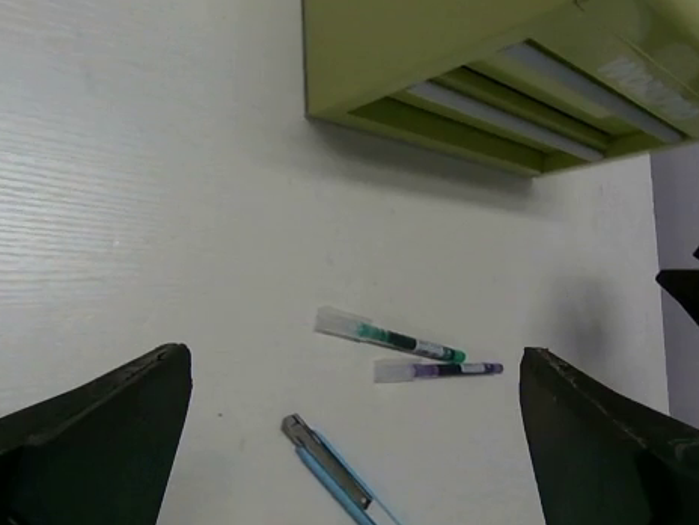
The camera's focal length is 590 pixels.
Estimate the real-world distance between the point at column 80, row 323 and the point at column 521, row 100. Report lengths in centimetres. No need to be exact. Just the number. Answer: 30
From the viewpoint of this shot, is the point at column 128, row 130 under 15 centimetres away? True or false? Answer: false
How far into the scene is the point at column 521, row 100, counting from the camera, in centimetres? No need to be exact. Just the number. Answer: 39
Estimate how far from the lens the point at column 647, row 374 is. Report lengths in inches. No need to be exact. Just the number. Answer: 28
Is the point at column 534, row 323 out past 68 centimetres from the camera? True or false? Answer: false
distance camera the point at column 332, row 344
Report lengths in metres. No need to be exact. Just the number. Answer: 0.37
